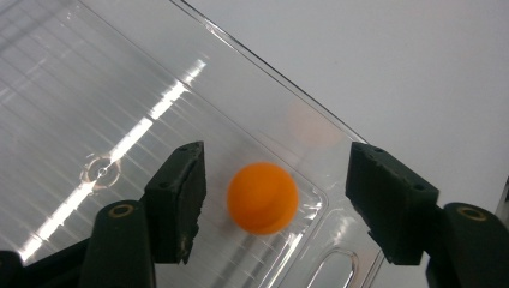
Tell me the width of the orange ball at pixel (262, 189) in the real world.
Approximately 4.5 centimetres.
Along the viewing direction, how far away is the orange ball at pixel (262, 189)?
Approximately 16.6 centimetres.
